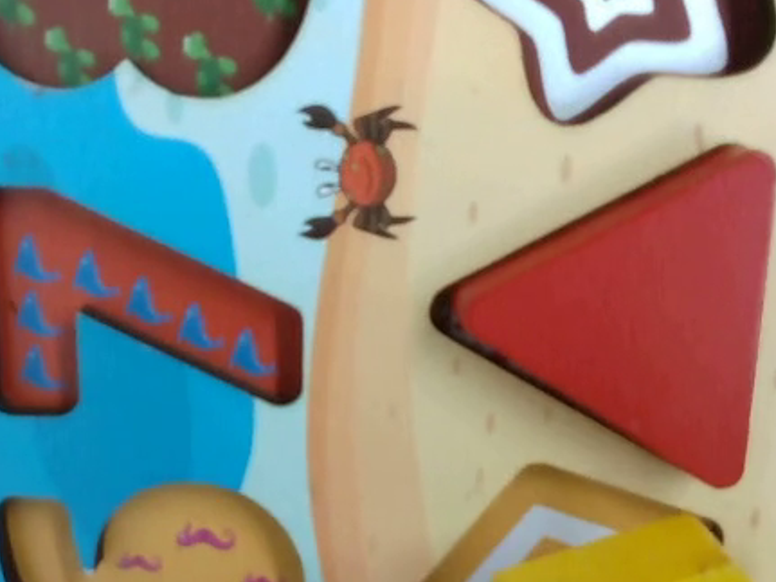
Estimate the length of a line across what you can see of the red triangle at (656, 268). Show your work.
Actual span ≈ 3.1 cm
Edge pixels: (578, 406), (728, 145)
Span in the image = √((728 − 578)² + (406 − 145)²) = 301 px
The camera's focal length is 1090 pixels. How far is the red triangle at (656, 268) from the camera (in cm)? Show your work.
Depth = focal length × actual span / span in the image = 1090 × 3.1 / 301 = 11.2 cm
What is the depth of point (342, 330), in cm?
12.5
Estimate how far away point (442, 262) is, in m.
0.121
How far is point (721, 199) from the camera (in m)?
0.113
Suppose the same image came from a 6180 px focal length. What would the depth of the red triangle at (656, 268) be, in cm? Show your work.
Depth = focal length × actual span / span in the image = 6180 × 3.1 / 301 = 63.6 cm
